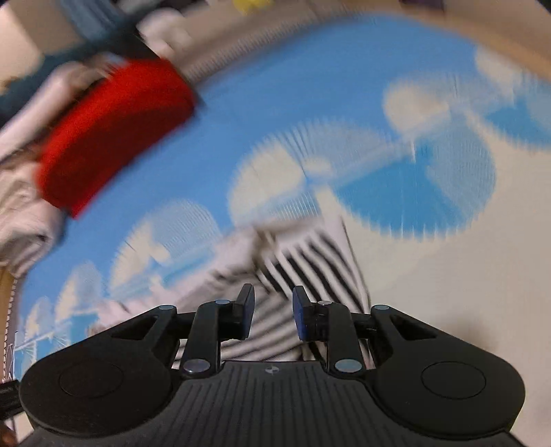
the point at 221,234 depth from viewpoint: 38.5 centimetres
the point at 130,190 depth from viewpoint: 60.1 centimetres
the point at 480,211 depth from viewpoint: 23.9 centimetres
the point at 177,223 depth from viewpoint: 44.7 centimetres
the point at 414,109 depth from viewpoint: 36.6 centimetres
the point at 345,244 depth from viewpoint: 29.8 centimetres
